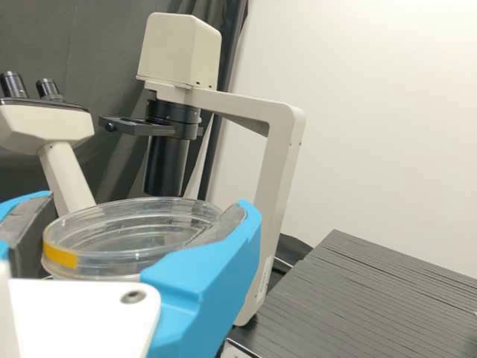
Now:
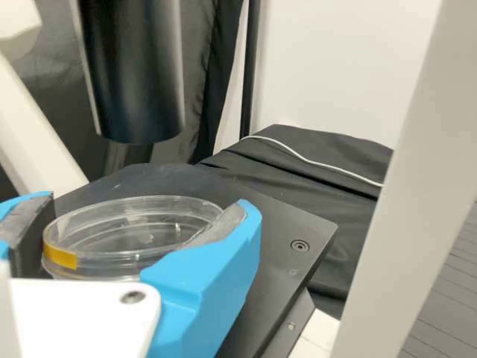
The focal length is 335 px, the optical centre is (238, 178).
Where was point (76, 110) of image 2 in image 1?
hidden
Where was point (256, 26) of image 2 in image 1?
[213, 144]
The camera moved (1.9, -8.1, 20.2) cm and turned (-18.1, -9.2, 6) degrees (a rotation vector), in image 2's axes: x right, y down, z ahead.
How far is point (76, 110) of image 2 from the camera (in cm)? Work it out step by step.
Match in image 1: hidden, so can't triangulate
Depth ≈ 73.4 cm
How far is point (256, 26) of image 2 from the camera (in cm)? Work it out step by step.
Match in image 1: (213, 144)
Lens distortion: small
Corrected for the turn = (213, 144) rotated by (18.1, 9.2, -6) degrees = (258, 30)
Parallax in y = 30 − 26 = 4 px, too small to triangulate
Depth ≈ 87.8 cm
